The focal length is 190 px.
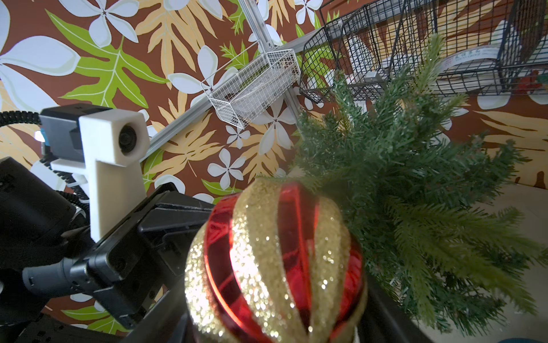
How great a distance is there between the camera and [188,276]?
65 millimetres

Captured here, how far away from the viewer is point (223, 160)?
71.4cm

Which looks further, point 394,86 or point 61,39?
point 61,39

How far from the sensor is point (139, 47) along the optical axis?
515 mm

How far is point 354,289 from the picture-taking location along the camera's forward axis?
0.205 ft

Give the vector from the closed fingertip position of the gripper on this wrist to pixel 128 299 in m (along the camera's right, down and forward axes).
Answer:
(-0.098, 0.030, 0.034)

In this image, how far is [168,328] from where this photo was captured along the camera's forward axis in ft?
0.220

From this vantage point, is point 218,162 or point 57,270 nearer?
point 57,270

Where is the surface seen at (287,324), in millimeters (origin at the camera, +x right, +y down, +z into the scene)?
(4, 39, 53)

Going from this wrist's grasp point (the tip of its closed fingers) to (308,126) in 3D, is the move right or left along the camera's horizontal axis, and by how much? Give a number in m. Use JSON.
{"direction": "right", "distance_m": 0.039}

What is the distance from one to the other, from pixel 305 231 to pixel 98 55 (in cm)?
66.7

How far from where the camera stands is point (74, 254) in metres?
0.155

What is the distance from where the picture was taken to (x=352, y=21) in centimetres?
41.0

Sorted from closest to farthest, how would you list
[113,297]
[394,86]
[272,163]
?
[113,297]
[394,86]
[272,163]

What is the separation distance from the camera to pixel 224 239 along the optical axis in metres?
0.066

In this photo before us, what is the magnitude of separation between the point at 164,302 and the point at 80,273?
0.088 meters

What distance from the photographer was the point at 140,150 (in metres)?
0.144

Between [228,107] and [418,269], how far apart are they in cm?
53.2

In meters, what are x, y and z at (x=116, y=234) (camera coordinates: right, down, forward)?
(-0.108, 0.041, 0.132)

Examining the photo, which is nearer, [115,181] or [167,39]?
[115,181]

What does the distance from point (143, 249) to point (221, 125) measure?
584mm

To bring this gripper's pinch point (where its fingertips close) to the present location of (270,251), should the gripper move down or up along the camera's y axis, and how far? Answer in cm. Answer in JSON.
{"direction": "up", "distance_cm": 2.7}

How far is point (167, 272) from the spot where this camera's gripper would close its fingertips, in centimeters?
10.5

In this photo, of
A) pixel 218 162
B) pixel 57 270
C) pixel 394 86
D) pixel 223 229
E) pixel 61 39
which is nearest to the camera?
pixel 223 229

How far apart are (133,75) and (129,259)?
0.567 metres

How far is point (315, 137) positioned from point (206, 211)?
134mm

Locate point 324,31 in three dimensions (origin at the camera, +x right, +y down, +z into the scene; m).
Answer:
(0.127, -0.316, 0.468)
